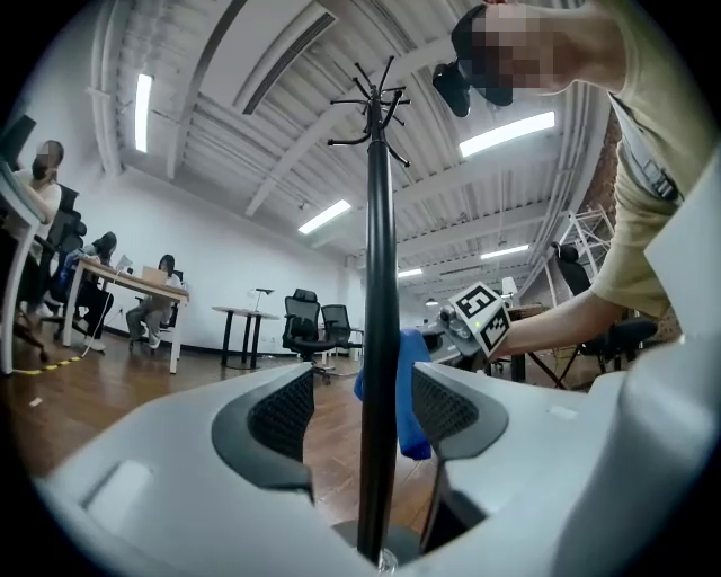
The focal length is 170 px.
1. Identify whichever of pixel x=274, y=327 and the pole at x=380, y=337 lies farther from the camera.
Pixel x=274, y=327 lies farther out.
2. Need depth of pixel x=308, y=322 from the camera. (in m)
Close to 2.13 metres.
3. Measure how far the pole at x=380, y=337 and pixel x=308, y=322 are from each other. (in m)
Just about 2.10 metres.
